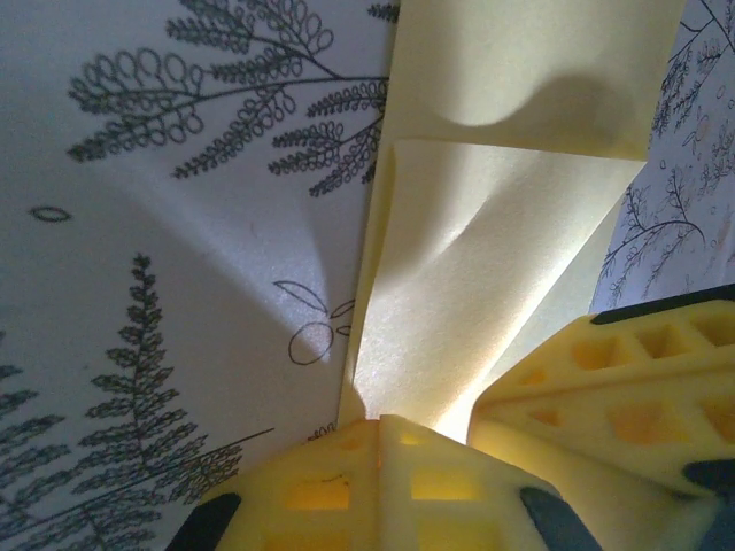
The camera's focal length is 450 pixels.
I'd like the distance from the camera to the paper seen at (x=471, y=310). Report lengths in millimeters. 99 mm
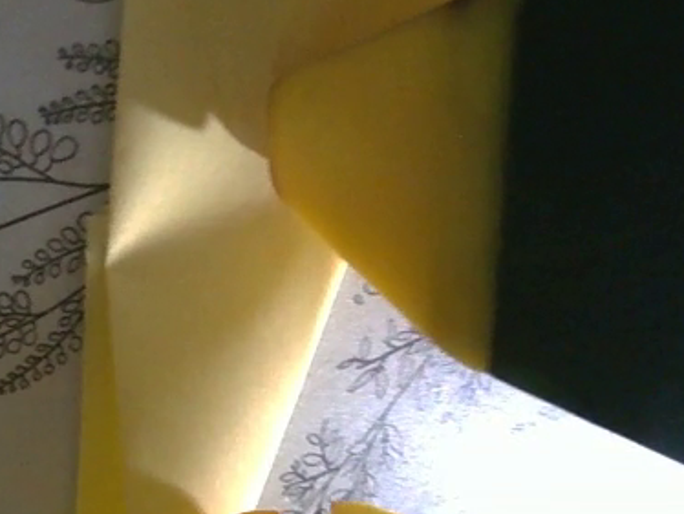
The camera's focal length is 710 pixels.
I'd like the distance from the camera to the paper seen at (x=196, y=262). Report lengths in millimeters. 91 mm
